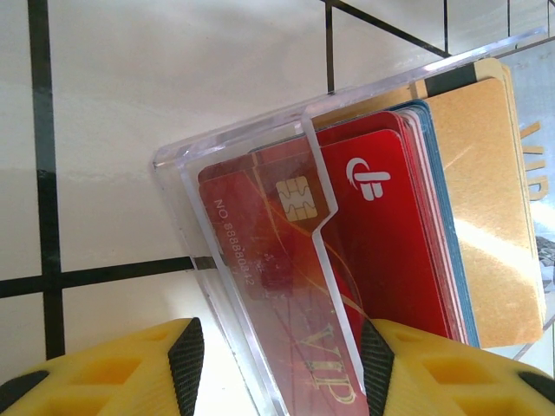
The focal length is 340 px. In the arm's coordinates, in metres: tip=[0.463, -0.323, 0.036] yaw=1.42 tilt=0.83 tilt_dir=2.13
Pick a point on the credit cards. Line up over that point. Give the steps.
Credit cards: pixel (386, 234)
Going straight down, the gripper lands at: (281, 334)
Error right in the picture: about 0.009 m
Error up in the picture: about 0.028 m
Picture right, in the arm's axes = (cos(yaw), sin(yaw)) = (cos(1.42), sin(1.42)) = (0.150, 0.989)
Picture up, in the arm's axes = (-sin(yaw), cos(yaw)) = (-0.989, 0.150)
Move = error right * picture right + error up * picture up = 0.009 * (0.150, 0.989) + 0.028 * (-0.989, 0.150) = (-0.026, 0.013) m
Goal = tip + move = (0.463, -0.323) + (-0.026, 0.013) = (0.437, -0.310) m
Distance to move = sqrt((-0.026)^2 + 0.013^2) = 0.029 m
Already lined up (within 0.02 m)? 0.029 >= 0.02, so no
